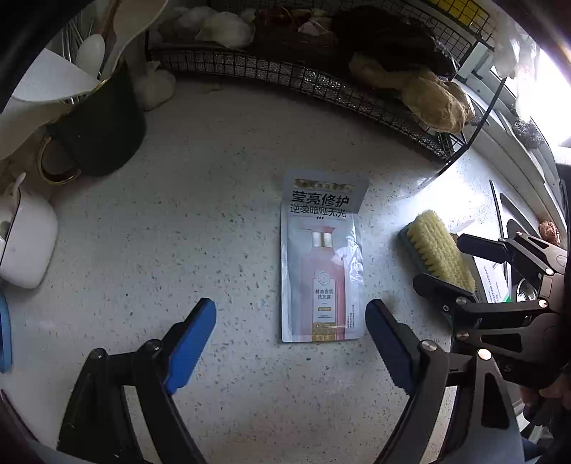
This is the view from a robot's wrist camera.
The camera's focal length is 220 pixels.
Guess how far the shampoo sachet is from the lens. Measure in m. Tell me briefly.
Approximately 0.147 meters.
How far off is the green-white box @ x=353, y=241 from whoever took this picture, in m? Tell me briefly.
No green-white box in view, so I can't say.
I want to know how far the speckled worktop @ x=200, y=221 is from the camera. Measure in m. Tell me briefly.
Close to 0.145 meters.
